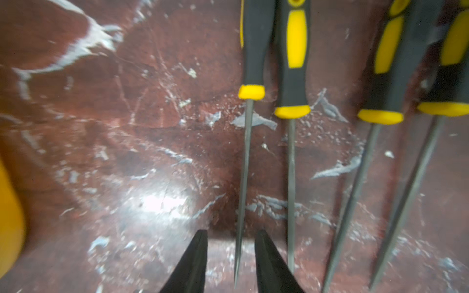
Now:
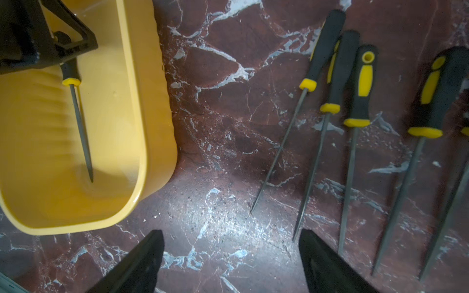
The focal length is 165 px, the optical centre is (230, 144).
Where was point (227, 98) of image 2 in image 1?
[82, 86]
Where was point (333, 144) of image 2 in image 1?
[264, 145]
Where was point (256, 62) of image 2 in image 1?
[121, 14]
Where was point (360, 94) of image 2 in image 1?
[291, 64]
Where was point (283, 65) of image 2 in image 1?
[171, 17]
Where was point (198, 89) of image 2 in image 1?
[23, 74]
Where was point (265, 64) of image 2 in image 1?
[139, 18]
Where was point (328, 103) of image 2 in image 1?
[245, 84]
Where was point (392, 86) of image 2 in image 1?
[337, 46]
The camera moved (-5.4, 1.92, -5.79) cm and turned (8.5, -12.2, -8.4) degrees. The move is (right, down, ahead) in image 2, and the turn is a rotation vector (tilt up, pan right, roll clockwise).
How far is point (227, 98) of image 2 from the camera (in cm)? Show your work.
Same point in image 1: (82, 86)
Lens distortion: small
Corrected for the turn = (82, 86) rotated by (-8.5, 12.2, 8.4) degrees = (147, 103)
Parallax in x = 147 - 227 = -80 px
Pixels from centre = 147 - 230 = -83 px
Depth = (focal length × move right - pixels from centre × move ahead) / parallax = (165 × (-5.4) - (-83) × (-5.79)) / (-80) = (-891 - 480.57) / (-80) = -1371.57 / (-80) = 17.1 cm
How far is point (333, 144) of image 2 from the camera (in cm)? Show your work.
Same point in image 1: (264, 145)
Lens distortion: small
Corrected for the turn = (264, 145) rotated by (-8.5, 12.2, 8.4) degrees = (301, 179)
Parallax in y = 179 - 144 = 35 px
Pixels from centre = 179 - 144 = 35 px
Depth = (focal length × move down - pixels from centre × move ahead) / parallax = (165 × 1.92 - 35 × (-5.79)) / 35 = (316.8 - (-202.65)) / 35 = 519.45 / 35 = 14.8 cm
